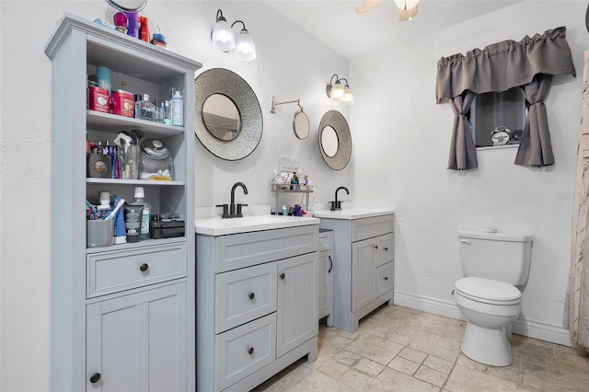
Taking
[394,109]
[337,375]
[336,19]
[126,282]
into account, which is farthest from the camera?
[394,109]

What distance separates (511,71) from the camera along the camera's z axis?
232 centimetres

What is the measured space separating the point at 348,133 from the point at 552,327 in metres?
2.28

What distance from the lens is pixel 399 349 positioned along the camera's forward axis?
6.95ft

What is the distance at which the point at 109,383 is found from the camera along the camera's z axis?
120cm

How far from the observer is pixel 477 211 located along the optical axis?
2.56 metres

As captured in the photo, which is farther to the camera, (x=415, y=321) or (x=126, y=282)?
(x=415, y=321)

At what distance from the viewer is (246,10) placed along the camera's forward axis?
2197 mm

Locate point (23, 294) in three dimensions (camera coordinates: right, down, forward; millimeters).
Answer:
(-1115, 407, 1268)

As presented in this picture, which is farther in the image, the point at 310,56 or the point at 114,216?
the point at 310,56

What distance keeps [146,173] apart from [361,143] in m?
2.31

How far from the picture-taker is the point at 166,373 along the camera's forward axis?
1.37m

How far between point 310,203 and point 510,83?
71.1 inches

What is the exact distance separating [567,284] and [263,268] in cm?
221

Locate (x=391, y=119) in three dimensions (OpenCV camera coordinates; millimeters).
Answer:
(953, -754, 3023)

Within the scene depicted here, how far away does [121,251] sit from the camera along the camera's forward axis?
1.23 metres

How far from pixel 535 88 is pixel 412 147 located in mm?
973

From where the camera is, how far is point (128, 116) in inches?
52.6

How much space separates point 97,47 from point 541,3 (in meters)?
2.93

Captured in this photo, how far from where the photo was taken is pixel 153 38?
1.45 m

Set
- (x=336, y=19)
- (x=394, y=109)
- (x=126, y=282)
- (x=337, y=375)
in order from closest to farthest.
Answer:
(x=126, y=282) < (x=337, y=375) < (x=336, y=19) < (x=394, y=109)

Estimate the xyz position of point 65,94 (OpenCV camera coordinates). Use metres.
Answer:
(-0.88, -0.39, 1.19)

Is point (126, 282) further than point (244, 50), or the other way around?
point (244, 50)
